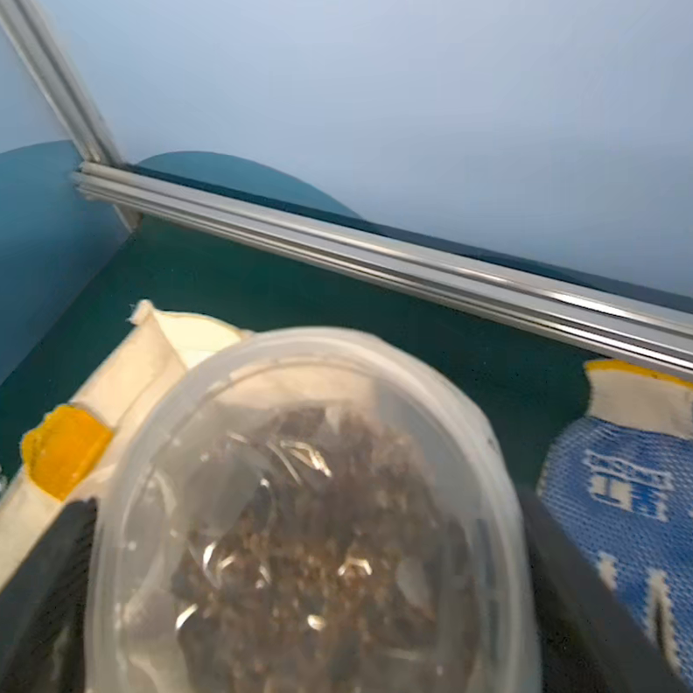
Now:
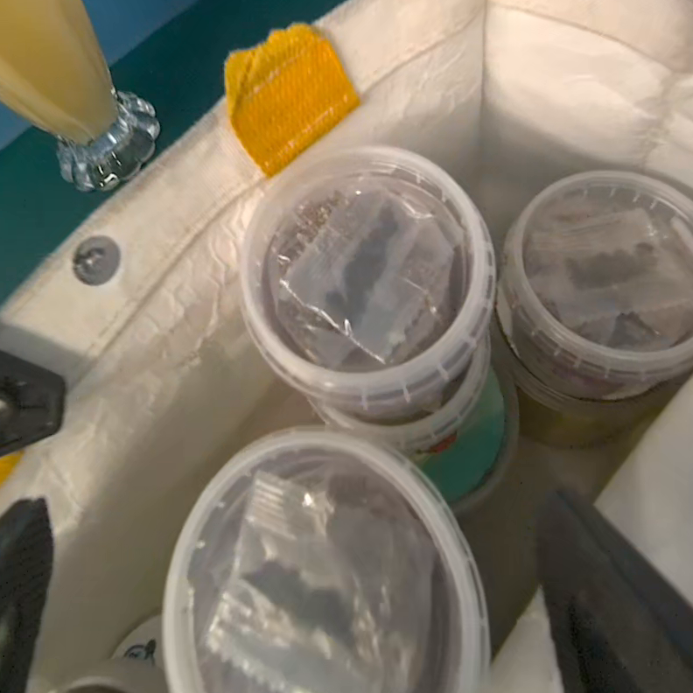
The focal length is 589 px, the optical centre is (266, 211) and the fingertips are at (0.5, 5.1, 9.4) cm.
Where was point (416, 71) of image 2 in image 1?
[145, 399]
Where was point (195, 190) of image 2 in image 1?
[17, 530]
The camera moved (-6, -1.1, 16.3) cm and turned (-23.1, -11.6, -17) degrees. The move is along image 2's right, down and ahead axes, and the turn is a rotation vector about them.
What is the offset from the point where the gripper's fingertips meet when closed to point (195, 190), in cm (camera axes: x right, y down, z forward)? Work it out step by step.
In image 1: (17, 530)
Lens distortion: small
Corrected for the turn = (17, 530) rotated by (23.1, 11.6, 17) degrees = (128, 203)
Disparity in x = 128 - 195 = -67 px
Pixels from centre = 128 - 266 = -138 px
Depth = (focal length · move right - pixels from centre · move ahead) / disparity = (589 · (-6) - (-138) · 16.3) / (-67) = (-3534 - (-2249.4)) / (-67) = -1284.6 / (-67) = 19.2 cm
Right of the camera = (x - centre x) · depth / focal length = (195 - 266) · 19.2 / 589 = -2.3 cm
Down from the camera = (y - centre y) · depth / focal length = (190 - 211) · 19.2 / 589 = -0.7 cm
Offset = (right, down, depth) - fingertips = (-2.3, -0.7, 19.2) - (0.5, 5.1, 9.4) = (-2.8, -5.8, 9.8) cm
Is that point where the fingertips would close? no
